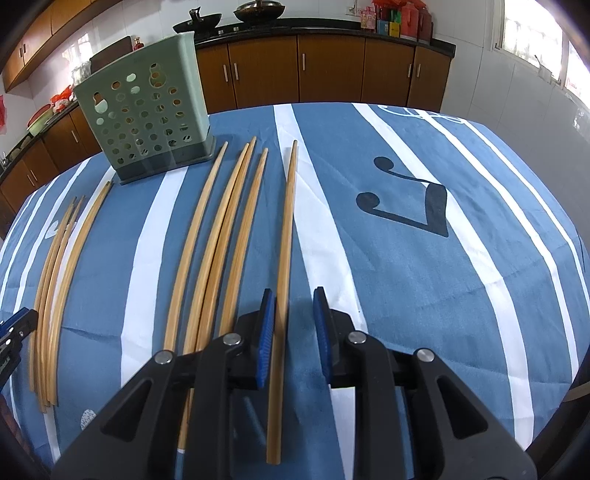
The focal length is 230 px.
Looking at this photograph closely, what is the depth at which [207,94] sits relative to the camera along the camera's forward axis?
1019 mm

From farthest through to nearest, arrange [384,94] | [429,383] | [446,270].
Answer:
[384,94], [446,270], [429,383]

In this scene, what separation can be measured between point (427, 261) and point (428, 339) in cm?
5.6

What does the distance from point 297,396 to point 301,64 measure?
1.392 m

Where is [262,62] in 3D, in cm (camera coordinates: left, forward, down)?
(17.0, 94.0, -96.5)

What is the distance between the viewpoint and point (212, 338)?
11.2cm

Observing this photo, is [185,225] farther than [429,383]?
Yes

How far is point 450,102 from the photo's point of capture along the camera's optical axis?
3.810 ft

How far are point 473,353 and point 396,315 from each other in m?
0.064

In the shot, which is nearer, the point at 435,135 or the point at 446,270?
the point at 446,270

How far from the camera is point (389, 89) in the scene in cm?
116.9

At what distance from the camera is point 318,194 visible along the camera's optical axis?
0.593ft

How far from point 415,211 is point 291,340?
0.139 m

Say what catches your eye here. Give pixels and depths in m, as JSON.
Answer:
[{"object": "green perforated holder", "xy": [148, 111], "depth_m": 0.157}, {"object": "outermost chopstick", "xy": [286, 251], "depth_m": 0.145}, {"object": "blue-and-white striped tablecloth", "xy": [424, 266], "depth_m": 0.137}]

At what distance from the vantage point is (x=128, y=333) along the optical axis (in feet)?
0.366

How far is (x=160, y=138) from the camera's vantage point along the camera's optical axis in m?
0.185

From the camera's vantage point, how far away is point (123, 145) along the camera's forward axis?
175 millimetres

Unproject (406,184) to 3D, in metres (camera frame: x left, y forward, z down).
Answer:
(-0.105, 0.190, -0.053)
